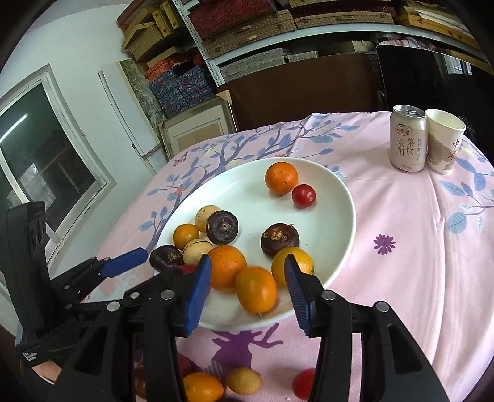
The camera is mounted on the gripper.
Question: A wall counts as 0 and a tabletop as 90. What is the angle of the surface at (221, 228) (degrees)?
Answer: 35

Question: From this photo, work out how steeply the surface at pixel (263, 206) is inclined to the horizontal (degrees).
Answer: 2

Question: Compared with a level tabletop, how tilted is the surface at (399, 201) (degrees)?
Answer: 0

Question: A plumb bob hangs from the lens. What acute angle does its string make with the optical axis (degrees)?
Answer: 52

